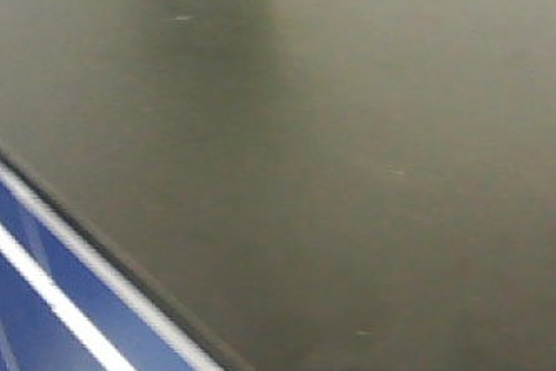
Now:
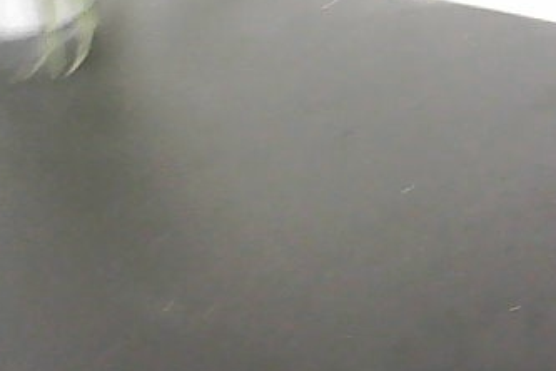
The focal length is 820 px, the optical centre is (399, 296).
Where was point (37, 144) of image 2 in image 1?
[234, 40]
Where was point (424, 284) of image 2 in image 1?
out of view
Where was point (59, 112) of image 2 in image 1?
[246, 16]
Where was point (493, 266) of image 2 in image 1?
out of view
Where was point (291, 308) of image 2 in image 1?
[504, 182]
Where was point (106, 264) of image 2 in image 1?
[329, 137]
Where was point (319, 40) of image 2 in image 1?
out of view
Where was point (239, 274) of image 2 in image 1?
[451, 154]
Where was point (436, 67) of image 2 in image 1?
out of view
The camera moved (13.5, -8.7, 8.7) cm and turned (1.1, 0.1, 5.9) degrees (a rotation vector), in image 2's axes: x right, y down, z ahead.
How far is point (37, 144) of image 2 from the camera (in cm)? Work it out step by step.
Same point in image 1: (234, 40)
Lens distortion: small
Without the rotation = (234, 40) rotated by (-1.1, -0.1, -5.9) degrees = (209, 75)
Parallax in x = 209 - 37 = 172 px
Pixels from centre = 209 - 399 = -190 px
Depth = (focal length × move right - pixels from centre × move ahead) / parallax = (820 × 13.5 - (-190) × 8.7) / 172 = (11070 - (-1653)) / 172 = 12723 / 172 = 74.0 cm
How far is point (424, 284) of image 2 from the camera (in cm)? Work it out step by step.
Same point in image 1: out of view, so can't triangulate
Depth ≈ 52.0 cm
